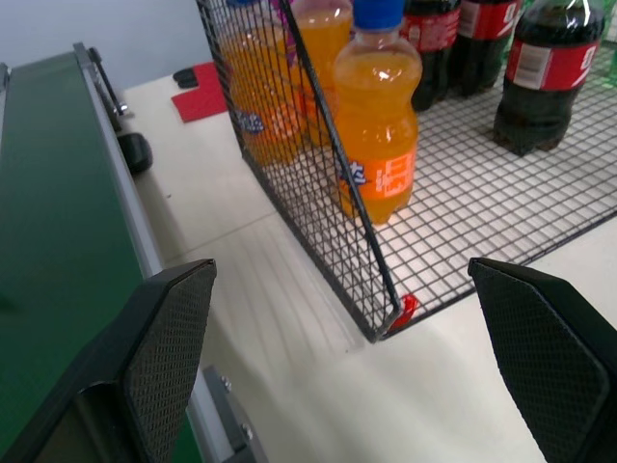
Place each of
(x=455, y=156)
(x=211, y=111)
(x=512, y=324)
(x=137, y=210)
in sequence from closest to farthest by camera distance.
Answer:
(x=512, y=324), (x=137, y=210), (x=455, y=156), (x=211, y=111)

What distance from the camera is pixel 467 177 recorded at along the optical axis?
1.072 feet

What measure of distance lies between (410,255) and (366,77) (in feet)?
0.42

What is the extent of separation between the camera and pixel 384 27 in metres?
0.21

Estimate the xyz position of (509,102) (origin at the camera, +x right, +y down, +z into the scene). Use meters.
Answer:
(0.170, -0.113, 0.318)

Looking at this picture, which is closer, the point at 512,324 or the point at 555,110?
the point at 512,324

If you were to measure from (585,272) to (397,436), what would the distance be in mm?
166

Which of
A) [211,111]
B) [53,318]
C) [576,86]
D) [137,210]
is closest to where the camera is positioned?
[53,318]

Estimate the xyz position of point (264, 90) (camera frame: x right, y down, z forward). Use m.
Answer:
(-0.034, -0.113, 0.295)

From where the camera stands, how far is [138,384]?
0.06 metres

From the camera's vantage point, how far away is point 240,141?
1.258 ft

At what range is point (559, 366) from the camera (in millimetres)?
67

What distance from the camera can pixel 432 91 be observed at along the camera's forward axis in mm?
385

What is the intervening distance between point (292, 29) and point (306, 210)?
0.18 m

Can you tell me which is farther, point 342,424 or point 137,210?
point 137,210

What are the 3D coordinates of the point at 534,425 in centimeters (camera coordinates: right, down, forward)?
(4.5, 3.8, 7.5)

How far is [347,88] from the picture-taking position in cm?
23.1

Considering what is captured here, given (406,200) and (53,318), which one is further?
(406,200)

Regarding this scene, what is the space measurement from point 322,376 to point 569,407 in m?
0.17

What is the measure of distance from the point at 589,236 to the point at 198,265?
0.936 ft

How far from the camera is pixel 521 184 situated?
314 millimetres

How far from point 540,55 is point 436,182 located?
11.9 centimetres

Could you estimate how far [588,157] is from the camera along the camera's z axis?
32.7 centimetres
